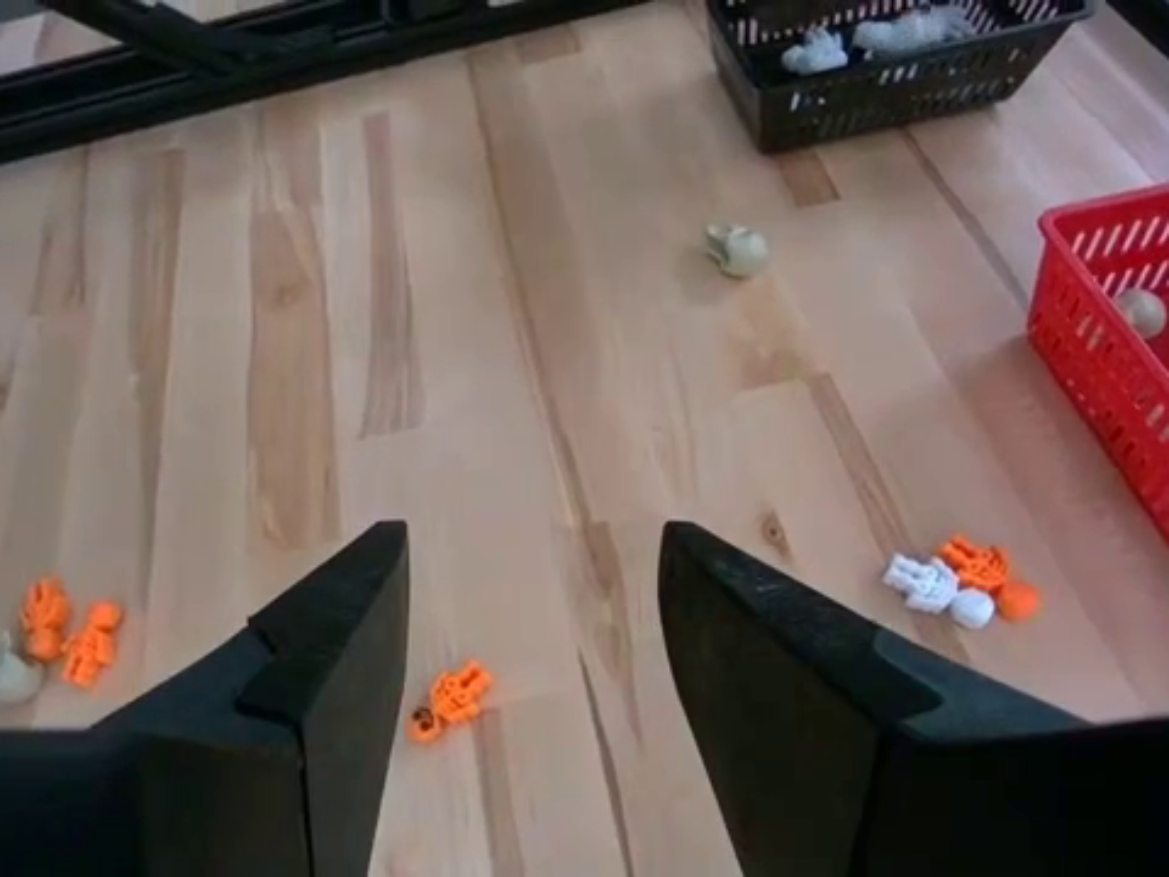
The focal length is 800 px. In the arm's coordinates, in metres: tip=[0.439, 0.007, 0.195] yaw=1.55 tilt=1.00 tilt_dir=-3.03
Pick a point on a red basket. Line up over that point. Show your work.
Red basket: at (1167, 239)
Going straight down, the gripper lands at: (626, 820)
Offset right in the picture ≈ 0.232 m
Offset up in the picture ≈ 0.191 m
Picture right, in the arm's axes = (cos(yaw), sin(yaw)) = (cos(1.55), sin(1.55)) = (0.021, 1.000)
Picture up, in the arm's axes = (-sin(yaw), cos(yaw)) = (-1.000, 0.021)
Move = offset right × picture right + offset up × picture up = 0.232 × (0.021, 1.000) + 0.191 × (-1.000, 0.021) = (-0.186, 0.236) m
Target = tip + move = (0.439, 0.007) + (-0.186, 0.236) = (0.253, 0.243) m
Length of the move = √((-0.186)² + 0.236²) = 0.300 m
Lined up before the move (within 0.02 m)? 0.300 ≥ 0.02, so no
